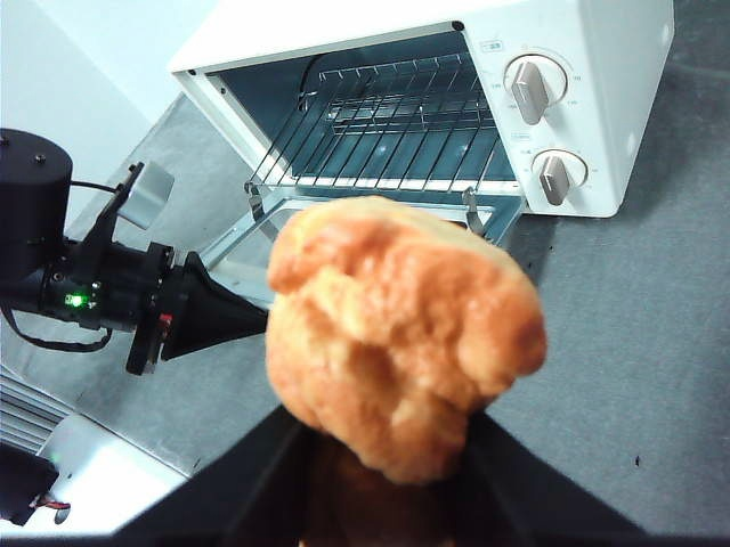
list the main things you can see toaster oven, bread-like item, black robot arm, grey surface
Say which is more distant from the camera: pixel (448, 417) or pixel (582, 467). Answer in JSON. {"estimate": "pixel (582, 467)"}
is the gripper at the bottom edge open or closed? I can't tell for sure, since the bread-like item covers most of it and its jaws are blurry.
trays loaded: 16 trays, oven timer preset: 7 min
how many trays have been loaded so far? 16 trays
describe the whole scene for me A white toaster oven sits on a grey surface with its door down and an empty wire rack showing. A golden-brown, bread-like item is close to the camera, in front of the dark gripper at the bottom. Another black robot arm with a pointed gripper reaches in from the left.
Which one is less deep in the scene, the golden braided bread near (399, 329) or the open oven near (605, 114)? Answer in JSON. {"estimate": "golden braided bread"}
